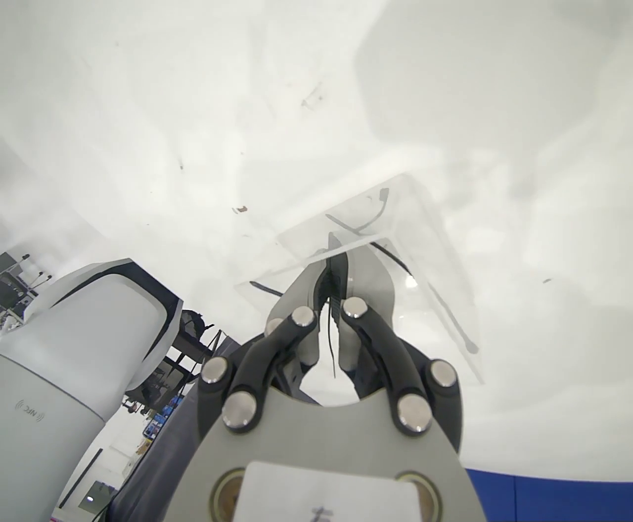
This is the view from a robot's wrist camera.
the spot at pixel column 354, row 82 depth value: 8 cm.
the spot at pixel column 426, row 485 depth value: 4 cm.
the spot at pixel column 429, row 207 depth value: 10 cm.
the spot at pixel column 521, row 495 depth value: 32 cm.
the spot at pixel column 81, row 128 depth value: 15 cm.
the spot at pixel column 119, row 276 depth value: 43 cm.
